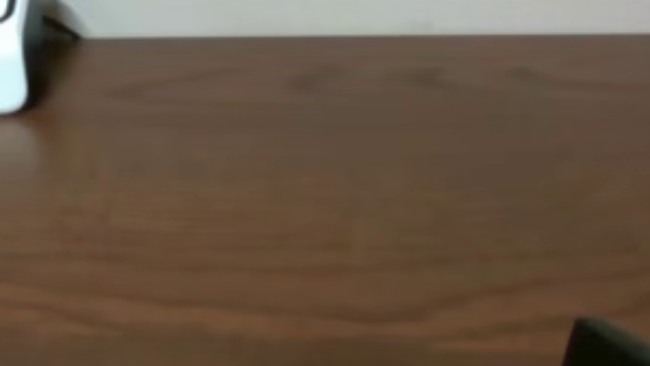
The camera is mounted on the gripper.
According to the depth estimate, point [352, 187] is 0.425 metres from the camera.
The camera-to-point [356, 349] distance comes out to 0.324 metres.
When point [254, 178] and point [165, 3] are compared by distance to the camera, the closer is point [254, 178].
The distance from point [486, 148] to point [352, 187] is 0.097 metres.
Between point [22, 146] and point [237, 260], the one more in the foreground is point [237, 260].
